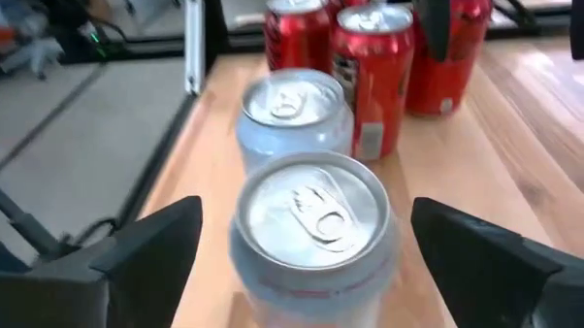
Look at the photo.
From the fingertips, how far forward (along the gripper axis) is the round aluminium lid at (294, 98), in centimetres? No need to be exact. 7cm
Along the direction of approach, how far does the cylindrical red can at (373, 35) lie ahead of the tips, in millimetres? 140mm
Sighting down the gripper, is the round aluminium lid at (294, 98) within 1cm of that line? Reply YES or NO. NO
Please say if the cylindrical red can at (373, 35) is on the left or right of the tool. right
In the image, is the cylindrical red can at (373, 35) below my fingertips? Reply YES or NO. NO
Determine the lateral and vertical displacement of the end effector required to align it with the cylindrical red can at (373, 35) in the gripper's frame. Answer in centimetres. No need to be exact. right: 6cm and up: 6cm
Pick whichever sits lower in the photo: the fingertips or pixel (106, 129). the fingertips
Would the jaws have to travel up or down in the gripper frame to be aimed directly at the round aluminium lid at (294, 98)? up
